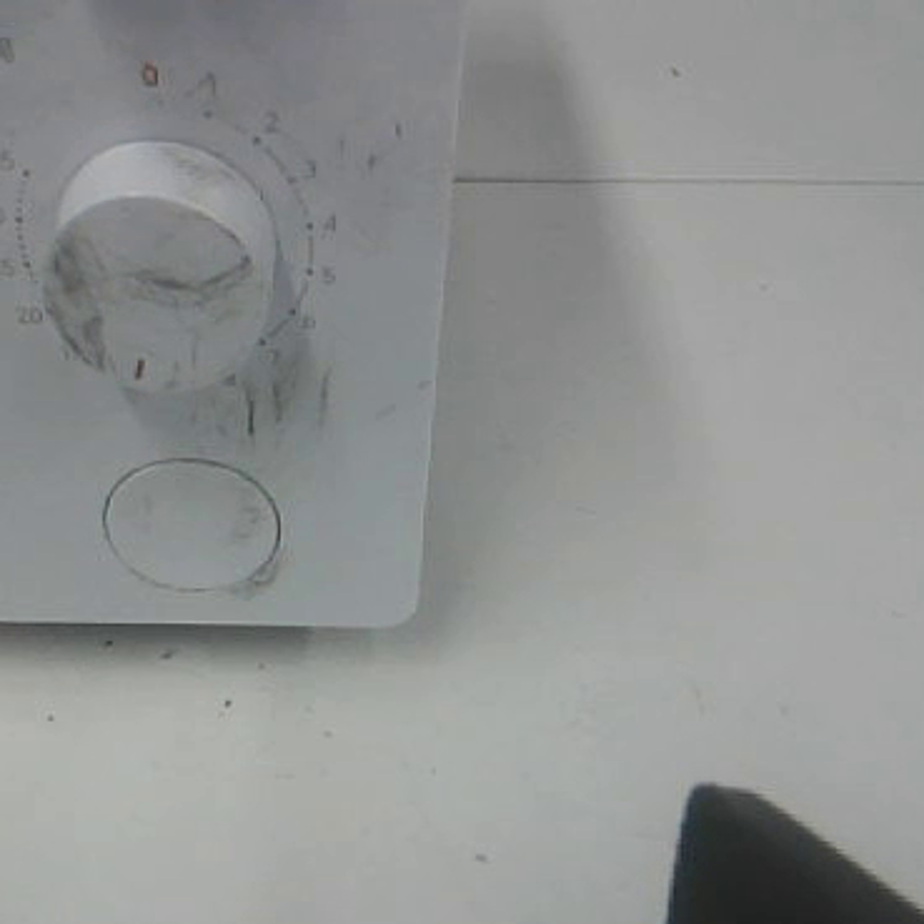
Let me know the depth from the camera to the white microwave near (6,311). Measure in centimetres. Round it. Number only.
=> 22
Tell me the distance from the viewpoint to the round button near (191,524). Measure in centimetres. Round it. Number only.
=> 25
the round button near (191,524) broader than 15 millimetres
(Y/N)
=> Y
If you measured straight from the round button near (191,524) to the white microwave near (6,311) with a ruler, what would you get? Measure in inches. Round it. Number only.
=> 2
